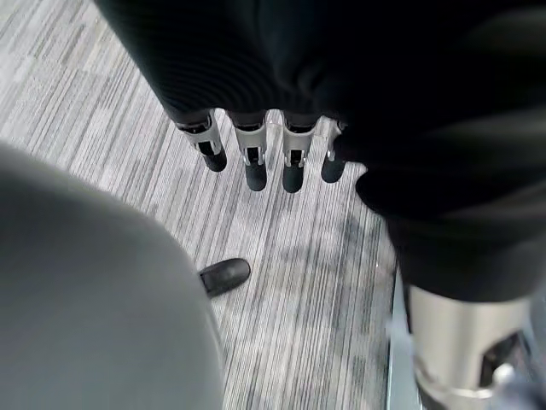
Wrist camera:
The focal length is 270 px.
Operator: Give the depth of the surface at (246, 307) relative to the camera.
Robot: Approximately 53.6 cm.
Operator: How far off is the surface at (136, 128) from whoever took this picture?
Robot: Approximately 58.3 cm.
Operator: How far does the surface at (385, 367) lie from the point of view of this shot?
Robot: Approximately 53.2 cm.
Operator: Camera-to-surface at (67, 156) range?
Robot: Approximately 55.0 cm.
Operator: Is the surface at (81, 152) out past 40 cm from the camera? Answer yes or no.
Robot: Yes.
